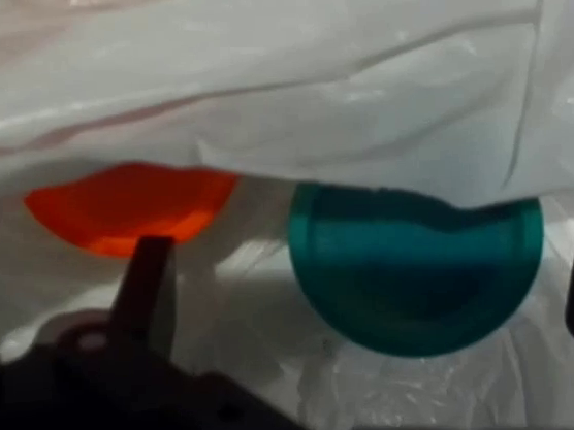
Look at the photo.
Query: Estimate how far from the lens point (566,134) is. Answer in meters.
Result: 0.14 m.
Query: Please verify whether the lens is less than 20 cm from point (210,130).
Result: Yes.
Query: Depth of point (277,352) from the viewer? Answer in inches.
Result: 8 in.
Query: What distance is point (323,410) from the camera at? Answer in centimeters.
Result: 21 cm.
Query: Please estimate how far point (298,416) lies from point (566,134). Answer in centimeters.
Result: 11 cm.
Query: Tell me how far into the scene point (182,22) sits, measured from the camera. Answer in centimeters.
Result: 13 cm.
